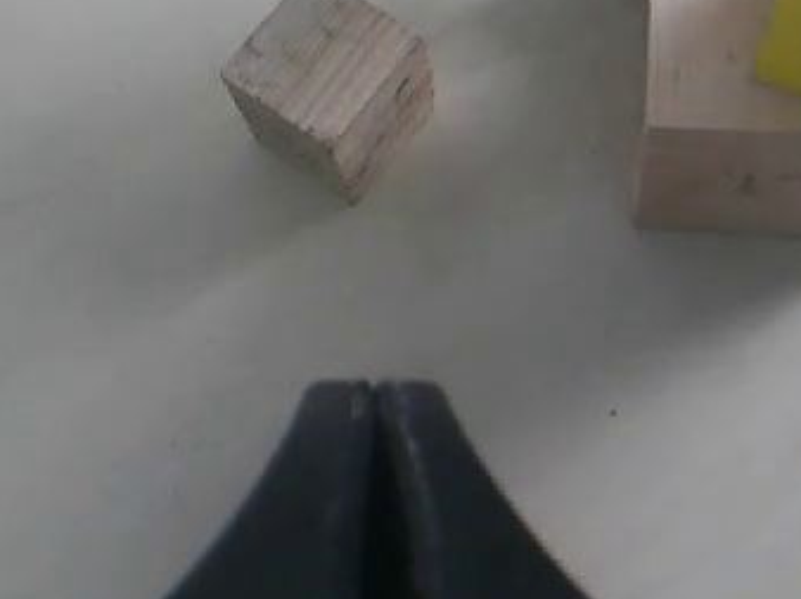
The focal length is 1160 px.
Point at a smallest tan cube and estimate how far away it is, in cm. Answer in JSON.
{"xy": [332, 81], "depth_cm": 38.0}
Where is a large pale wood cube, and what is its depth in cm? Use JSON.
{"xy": [742, 157], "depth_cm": 33.6}
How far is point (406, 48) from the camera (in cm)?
38.2
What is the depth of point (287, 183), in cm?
42.2
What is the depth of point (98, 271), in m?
0.419
